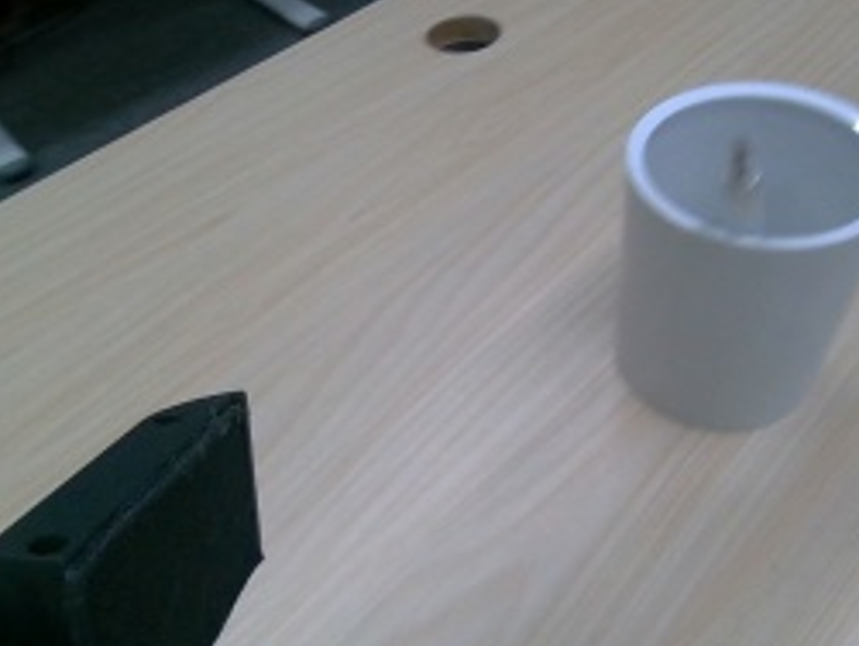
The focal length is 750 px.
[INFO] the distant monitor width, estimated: can't see any distant monitor
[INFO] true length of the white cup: 12.6 centimeters
